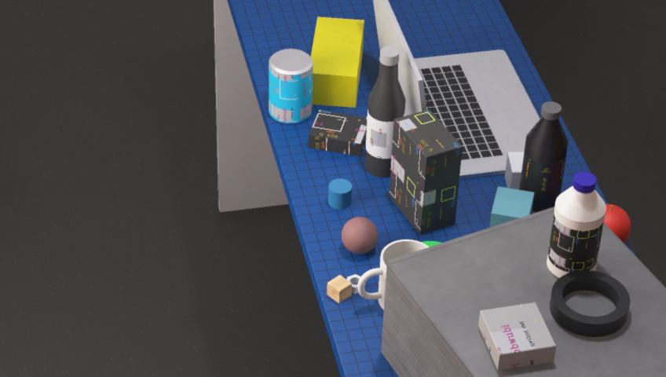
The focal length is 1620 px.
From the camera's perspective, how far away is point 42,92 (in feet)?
12.779

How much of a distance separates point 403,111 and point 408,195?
0.461ft

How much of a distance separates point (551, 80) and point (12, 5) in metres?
1.392

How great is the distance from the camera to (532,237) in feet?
7.541

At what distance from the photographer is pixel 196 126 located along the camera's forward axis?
12.488 ft

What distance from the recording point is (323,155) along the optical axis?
8.891 feet

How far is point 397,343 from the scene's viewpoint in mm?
2296

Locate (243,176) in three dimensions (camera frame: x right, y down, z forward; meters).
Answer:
(-0.193, -0.026, 3.521)

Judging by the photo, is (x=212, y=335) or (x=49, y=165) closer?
(x=212, y=335)

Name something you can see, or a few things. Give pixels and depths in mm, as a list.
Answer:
- cylinder (339, 194): 2584 mm
- laptop (464, 97): 2825 mm

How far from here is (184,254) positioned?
3.460 metres

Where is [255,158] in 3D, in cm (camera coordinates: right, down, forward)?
(-16.7, -6.5, 349.7)

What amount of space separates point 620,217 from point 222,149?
3.853 feet

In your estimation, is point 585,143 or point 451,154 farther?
point 585,143

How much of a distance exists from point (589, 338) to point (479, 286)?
17.0 cm

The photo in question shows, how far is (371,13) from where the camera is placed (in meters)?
3.044

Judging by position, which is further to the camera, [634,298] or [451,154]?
[451,154]

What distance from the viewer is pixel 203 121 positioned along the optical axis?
3823 millimetres
